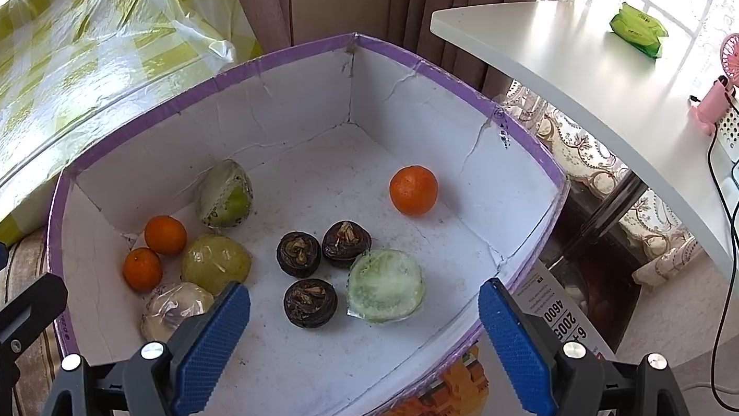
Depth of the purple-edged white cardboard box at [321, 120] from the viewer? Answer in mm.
The depth is 348 millimeters.

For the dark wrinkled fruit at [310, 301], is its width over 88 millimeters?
no

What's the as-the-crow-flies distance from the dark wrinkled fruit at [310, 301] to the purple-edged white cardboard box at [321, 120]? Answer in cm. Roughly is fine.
My estimate is 20 centimeters.

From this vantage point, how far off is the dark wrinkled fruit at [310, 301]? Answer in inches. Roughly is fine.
It's about 9 inches away.

